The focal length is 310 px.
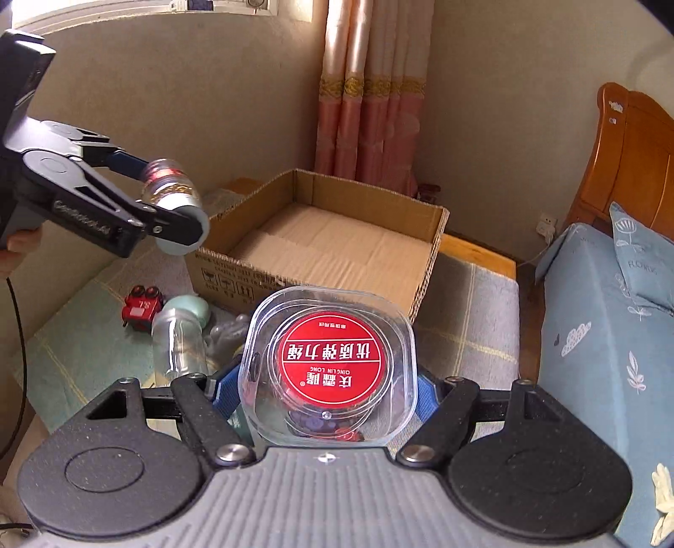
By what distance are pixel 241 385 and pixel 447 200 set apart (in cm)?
146.4

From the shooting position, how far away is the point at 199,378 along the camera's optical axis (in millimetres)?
99

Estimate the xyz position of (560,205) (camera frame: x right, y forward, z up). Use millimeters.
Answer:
(1029, 1082, 378)

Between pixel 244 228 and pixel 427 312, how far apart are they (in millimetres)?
266

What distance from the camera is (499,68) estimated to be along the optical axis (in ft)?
2.906

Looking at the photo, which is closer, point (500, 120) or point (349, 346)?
point (349, 346)

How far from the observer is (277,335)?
12.1 centimetres

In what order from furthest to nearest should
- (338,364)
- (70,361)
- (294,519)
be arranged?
(70,361) > (338,364) > (294,519)

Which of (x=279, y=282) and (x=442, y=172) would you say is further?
(x=442, y=172)

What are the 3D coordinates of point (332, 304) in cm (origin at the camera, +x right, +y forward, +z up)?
(0.1, 13.0, -0.6)

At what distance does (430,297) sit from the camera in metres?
0.392

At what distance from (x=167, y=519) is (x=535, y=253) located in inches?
64.10

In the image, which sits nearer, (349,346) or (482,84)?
(349,346)

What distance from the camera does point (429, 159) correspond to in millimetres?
1289

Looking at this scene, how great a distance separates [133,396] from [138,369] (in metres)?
0.260

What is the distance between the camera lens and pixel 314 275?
1.237 feet

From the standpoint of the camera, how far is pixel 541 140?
3.203 feet

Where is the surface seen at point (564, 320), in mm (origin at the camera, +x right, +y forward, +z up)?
(719, 760, -92)

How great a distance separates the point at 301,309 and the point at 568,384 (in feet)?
2.636

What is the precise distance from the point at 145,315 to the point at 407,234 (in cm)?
38.3

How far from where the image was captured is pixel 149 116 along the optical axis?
0.372m

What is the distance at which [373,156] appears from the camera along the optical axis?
2.756 ft

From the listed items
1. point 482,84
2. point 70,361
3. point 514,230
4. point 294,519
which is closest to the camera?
point 294,519
